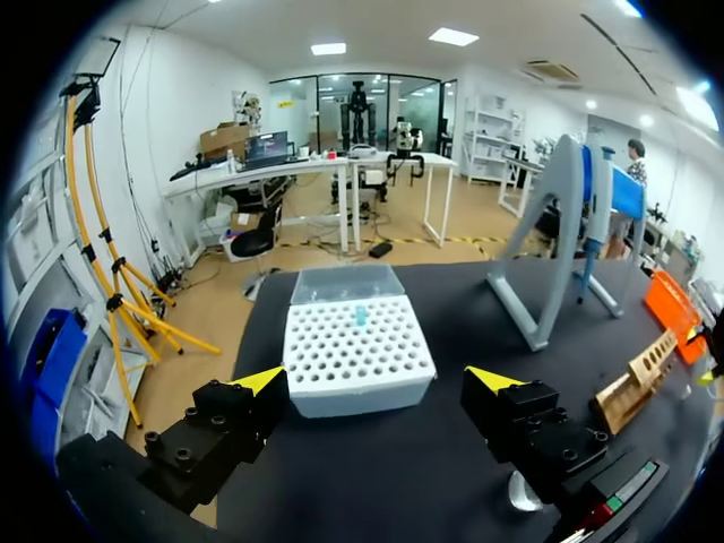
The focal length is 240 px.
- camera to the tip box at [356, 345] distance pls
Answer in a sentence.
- The depth of the tip box at [356, 345] is 21.0cm.
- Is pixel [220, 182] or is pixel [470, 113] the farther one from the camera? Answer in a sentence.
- Of pixel [220, 182] and pixel [470, 113], the one with the larger depth is pixel [470, 113].
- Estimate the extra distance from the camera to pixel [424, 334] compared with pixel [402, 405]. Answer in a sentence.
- The range offset of pixel [424, 334] beyond pixel [402, 405] is 8.2cm.
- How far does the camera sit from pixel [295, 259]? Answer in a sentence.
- The distance from the camera to pixel [295, 259] comes out to 186.7cm.
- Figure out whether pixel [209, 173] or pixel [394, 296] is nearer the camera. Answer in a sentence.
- Comparing pixel [394, 296] with pixel [209, 173], the nearer to the camera is pixel [394, 296].
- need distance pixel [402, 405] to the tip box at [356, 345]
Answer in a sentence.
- The Euclidean distance from pixel [402, 405] to the tip box at [356, 345] measures 8.2cm.
